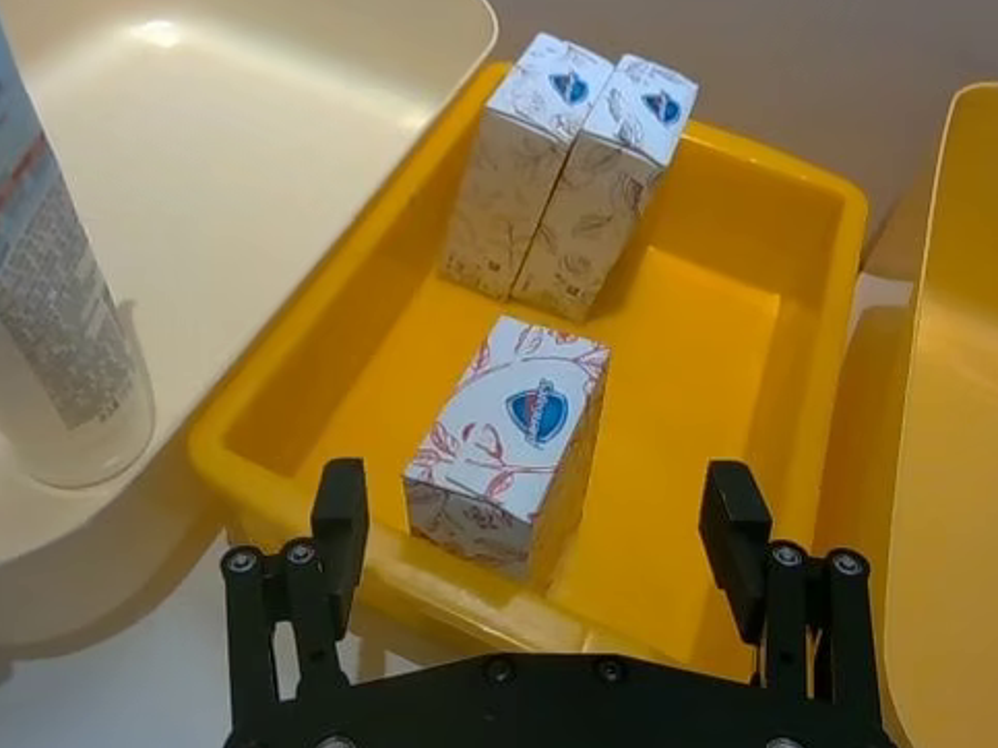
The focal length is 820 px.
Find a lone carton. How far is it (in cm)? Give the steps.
Pixel: (503, 449)
Endpoints: (463, 556), (569, 334)
Size in the image = √((569 - 463)² + (556 - 334)²) = 246 px
Physical size ≈ 6.8 cm
Distance = focal length × physical size / size in the image = 820 × 6.8 / 246 = 22.7 cm
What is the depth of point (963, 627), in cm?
30.7
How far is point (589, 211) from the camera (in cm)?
32.0
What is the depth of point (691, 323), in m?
0.380
